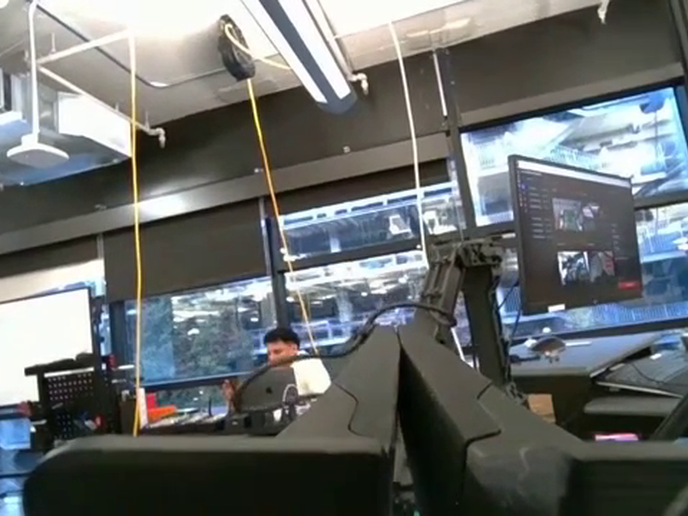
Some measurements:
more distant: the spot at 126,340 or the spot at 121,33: The spot at 126,340.
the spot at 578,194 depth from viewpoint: 1.21 m.
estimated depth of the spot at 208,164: 3.56 m.
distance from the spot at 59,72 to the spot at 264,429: 2.63 m.
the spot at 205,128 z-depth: 3.59 m.
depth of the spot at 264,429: 2.13 m.
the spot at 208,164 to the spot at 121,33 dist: 1.04 m.
